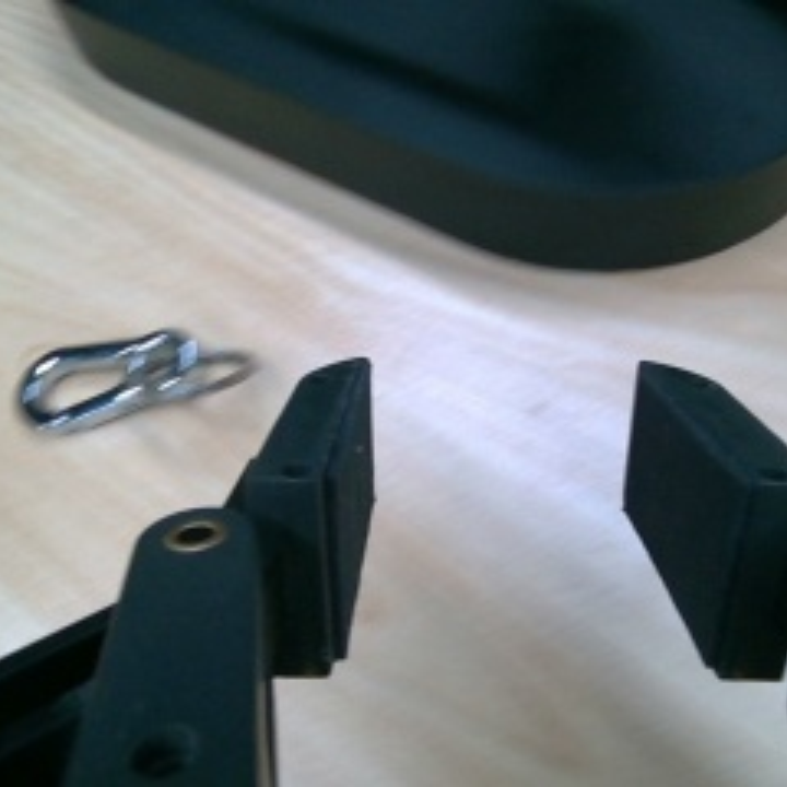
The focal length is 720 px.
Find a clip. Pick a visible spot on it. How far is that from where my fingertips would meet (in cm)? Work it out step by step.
Where the fingertips would meet: at (500, 434), depth ≈ 11.2 cm
Clip: at (122, 375), depth ≈ 18.8 cm
Ahead = object depth - fingertip depth = 18.8 - 11.2 = 7.6 cm
Right of the fingertips ≈ -9.4 cm
Down from the fingertips ≈ -1.1 cm
Distance = √(ahead² + right² + down²) = √(7.6² + (-9.4)² + (-1.1)²) = 12.1 cm
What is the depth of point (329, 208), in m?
0.213
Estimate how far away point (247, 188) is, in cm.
22.0
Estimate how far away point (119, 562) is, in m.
0.162
